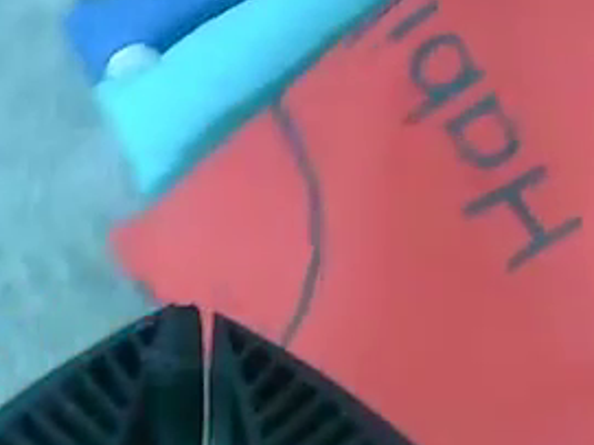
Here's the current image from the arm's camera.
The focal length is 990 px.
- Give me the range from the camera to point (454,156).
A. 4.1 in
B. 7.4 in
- B
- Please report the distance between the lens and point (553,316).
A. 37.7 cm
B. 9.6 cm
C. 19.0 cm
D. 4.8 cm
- C
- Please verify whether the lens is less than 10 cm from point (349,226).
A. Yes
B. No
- B
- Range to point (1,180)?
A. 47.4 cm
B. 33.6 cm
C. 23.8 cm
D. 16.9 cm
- C
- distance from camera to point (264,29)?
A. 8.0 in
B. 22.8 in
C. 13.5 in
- A
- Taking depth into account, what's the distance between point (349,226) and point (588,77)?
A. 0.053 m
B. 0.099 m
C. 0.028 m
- A
